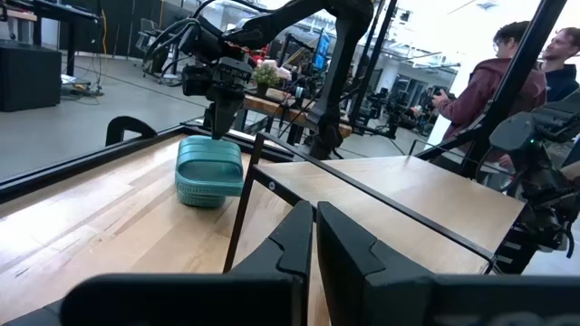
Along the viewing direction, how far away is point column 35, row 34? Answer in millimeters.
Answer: 3032
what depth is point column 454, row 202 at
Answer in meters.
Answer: 0.38
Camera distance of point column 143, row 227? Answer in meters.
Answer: 0.39
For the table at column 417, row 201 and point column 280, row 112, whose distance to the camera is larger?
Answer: point column 280, row 112
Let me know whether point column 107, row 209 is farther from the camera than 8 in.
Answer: yes
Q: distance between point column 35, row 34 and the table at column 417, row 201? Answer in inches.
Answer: 163
